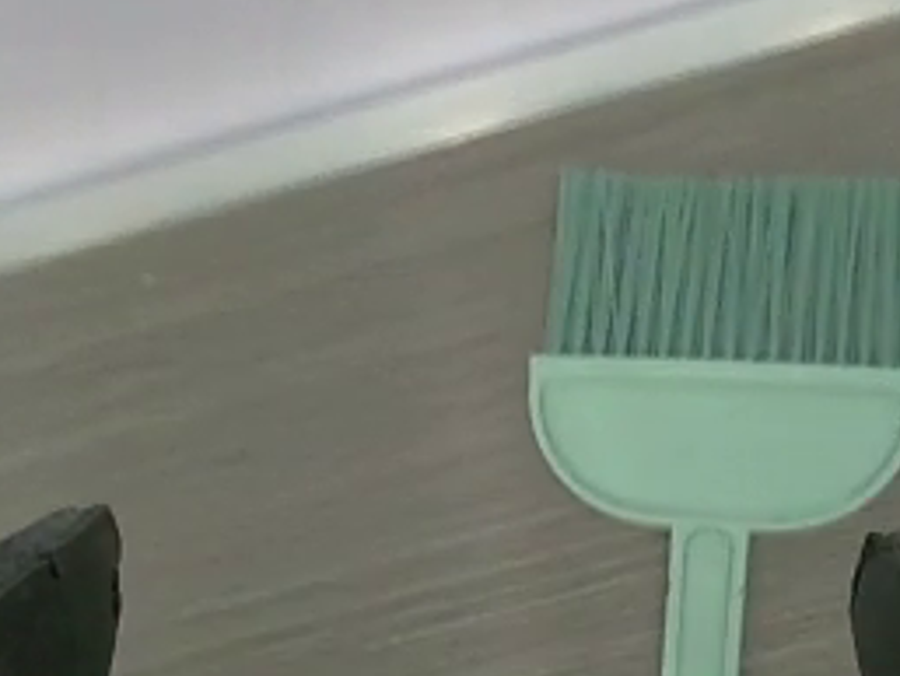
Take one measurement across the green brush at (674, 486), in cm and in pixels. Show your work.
Real size ≈ 9.2 cm
Endpoints: (561, 482), (872, 494)
Size in the image = √((872 − 561)² + (494 − 482)²) = 311 px
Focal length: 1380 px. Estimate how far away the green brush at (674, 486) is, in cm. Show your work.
Distance = focal length × real size / size in the image = 1380 × 9.2 / 311 = 40.8 cm
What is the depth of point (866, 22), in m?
0.462
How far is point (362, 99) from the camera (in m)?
0.491
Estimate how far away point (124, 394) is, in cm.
47.0
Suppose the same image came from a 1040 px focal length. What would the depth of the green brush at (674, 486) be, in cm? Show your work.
Distance = focal length × real size / size in the image = 1040 × 9.2 / 311 = 30.8 cm
